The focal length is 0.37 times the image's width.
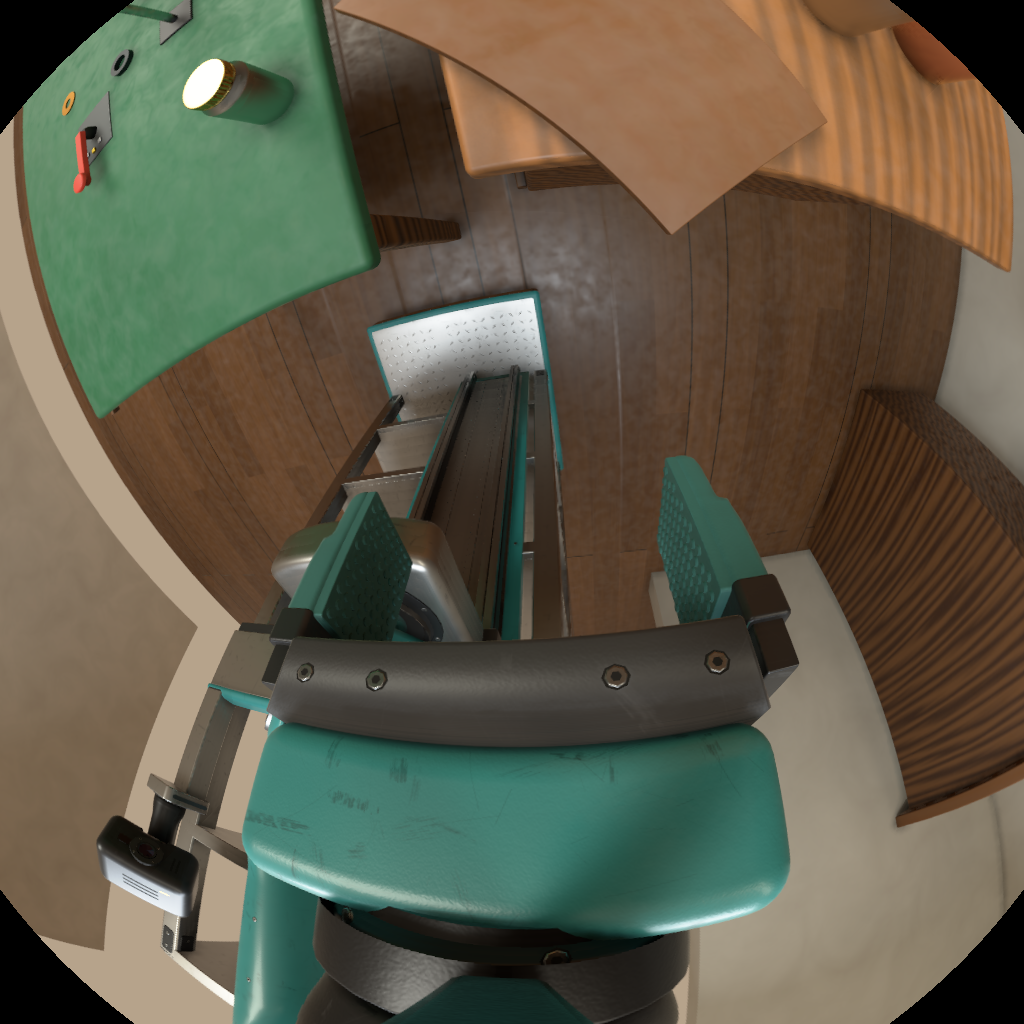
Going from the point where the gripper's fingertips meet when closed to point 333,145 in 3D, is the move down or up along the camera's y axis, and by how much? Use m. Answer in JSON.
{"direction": "up", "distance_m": 0.418}

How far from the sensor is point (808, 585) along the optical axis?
1.65 meters

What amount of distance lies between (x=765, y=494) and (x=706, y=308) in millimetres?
974

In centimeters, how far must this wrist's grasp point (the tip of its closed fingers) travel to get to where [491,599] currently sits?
36.2

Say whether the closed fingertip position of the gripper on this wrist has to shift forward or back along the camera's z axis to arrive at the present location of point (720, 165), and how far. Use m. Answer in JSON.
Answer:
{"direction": "forward", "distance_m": 0.113}

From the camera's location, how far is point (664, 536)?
4.74 inches

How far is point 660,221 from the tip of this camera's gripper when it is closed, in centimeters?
38.6

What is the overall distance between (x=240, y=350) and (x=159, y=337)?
1.07m

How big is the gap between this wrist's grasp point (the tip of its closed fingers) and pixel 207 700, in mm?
540

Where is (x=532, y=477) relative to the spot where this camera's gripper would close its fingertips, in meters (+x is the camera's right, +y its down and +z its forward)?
(0.039, -0.074, 0.670)

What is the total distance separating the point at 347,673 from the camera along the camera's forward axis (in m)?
0.07

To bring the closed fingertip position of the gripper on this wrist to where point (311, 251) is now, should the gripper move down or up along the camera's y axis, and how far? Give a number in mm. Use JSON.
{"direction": "up", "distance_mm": 318}

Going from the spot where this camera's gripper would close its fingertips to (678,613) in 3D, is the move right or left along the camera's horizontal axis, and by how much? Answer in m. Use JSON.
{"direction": "right", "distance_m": 0.047}

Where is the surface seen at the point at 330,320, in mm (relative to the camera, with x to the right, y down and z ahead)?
(-661, -698, 1169)

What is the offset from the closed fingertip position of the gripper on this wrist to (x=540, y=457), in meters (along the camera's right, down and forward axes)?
(0.054, -0.111, 0.634)

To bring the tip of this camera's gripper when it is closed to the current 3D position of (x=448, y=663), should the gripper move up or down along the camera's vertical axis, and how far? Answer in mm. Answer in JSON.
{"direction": "down", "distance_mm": 26}

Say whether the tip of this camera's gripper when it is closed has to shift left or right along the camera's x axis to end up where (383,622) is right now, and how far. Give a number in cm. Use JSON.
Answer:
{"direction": "left", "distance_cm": 4.7}

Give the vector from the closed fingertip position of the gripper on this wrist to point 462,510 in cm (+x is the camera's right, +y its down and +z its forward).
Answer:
(-9.2, -0.4, 54.6)

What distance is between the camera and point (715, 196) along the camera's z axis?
271 mm

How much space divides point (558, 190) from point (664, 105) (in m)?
0.87
